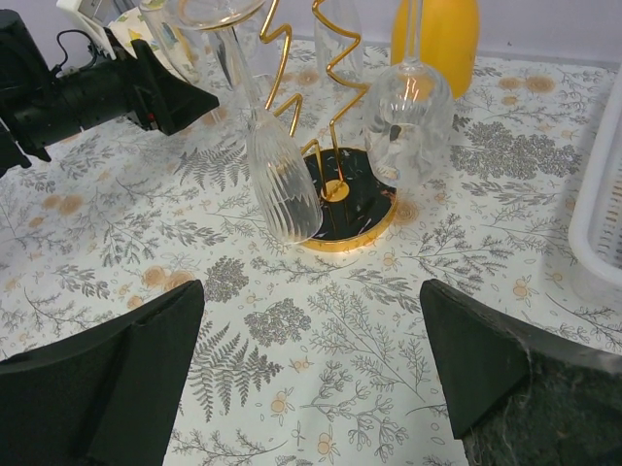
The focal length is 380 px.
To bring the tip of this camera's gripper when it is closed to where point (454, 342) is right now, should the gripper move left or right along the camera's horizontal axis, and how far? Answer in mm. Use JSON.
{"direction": "right", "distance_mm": 43}

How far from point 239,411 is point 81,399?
0.335 metres

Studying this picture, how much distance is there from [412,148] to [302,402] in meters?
0.257

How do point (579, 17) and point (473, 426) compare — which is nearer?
point (473, 426)

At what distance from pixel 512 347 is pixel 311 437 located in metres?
0.318

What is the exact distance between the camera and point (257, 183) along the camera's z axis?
29.8 centimetres

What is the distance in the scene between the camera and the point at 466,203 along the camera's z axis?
0.461 m

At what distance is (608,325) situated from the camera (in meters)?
0.359

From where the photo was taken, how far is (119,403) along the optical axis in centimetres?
8.5

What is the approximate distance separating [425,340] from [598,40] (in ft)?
1.757

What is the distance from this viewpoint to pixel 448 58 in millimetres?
333

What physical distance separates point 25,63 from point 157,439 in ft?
1.266

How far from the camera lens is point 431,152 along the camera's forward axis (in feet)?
1.011

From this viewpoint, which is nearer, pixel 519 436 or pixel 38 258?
pixel 519 436

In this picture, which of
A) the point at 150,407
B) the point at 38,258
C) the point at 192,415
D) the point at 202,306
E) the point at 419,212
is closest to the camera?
the point at 150,407

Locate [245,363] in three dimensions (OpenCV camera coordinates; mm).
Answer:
(-73, 133, 399)

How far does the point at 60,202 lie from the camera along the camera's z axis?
0.587 meters

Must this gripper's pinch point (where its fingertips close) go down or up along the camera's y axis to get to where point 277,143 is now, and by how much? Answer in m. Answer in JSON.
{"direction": "up", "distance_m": 0.085}

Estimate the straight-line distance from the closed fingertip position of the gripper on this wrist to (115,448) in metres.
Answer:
0.084

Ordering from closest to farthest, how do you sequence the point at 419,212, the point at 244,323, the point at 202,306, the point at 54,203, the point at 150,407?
the point at 150,407
the point at 202,306
the point at 244,323
the point at 419,212
the point at 54,203

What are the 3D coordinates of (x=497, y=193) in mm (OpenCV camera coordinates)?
(222, -53, 461)

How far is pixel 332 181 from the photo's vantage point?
19.25 inches

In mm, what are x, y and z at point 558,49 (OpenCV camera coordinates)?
(382, -295, 588)

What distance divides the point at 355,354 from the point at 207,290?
191 mm

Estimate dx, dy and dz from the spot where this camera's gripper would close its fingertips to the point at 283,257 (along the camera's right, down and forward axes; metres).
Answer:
(-0.037, 0.006, 0.314)

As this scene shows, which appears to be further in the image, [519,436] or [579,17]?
[579,17]

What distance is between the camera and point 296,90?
63.8 centimetres
